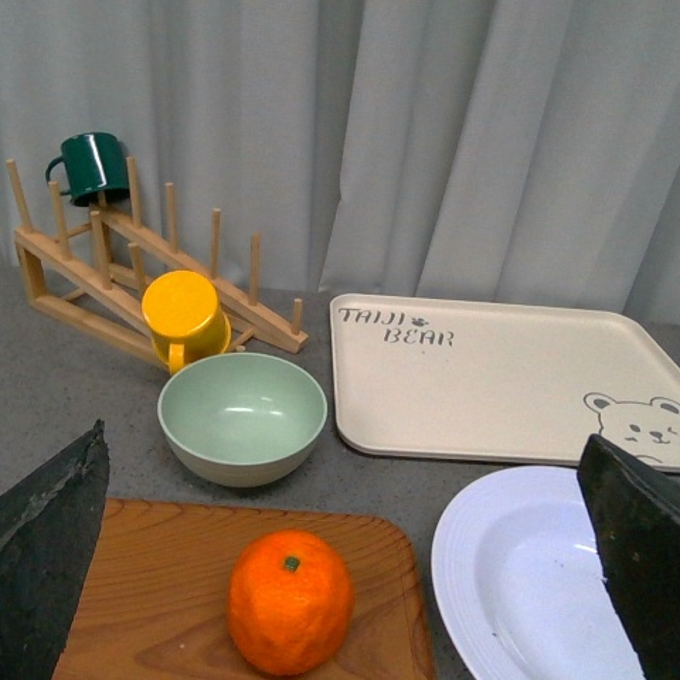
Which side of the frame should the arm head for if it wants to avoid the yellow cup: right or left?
right
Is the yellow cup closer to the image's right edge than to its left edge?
no
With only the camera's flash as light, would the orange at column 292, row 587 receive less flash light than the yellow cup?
no
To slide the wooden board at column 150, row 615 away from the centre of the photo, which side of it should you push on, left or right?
right
